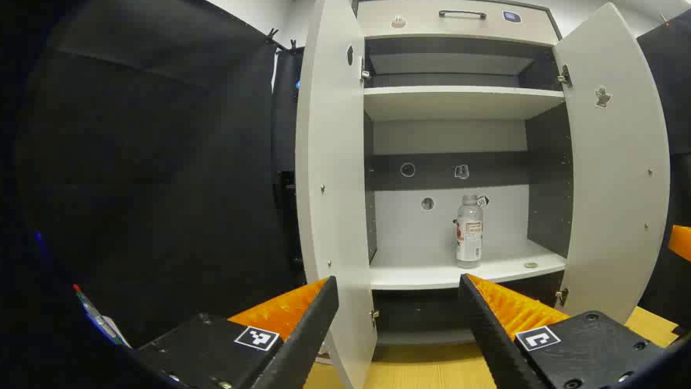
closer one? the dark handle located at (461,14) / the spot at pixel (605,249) Looks like the spot at pixel (605,249).
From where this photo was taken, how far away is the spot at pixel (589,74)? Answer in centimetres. 24.3 centimetres.
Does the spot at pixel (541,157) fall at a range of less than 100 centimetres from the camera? yep
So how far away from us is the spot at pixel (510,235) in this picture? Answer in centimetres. About 65.9 centimetres from the camera.
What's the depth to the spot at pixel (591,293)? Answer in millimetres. 278 millimetres.
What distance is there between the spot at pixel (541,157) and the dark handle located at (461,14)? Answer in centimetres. 47.8 centimetres
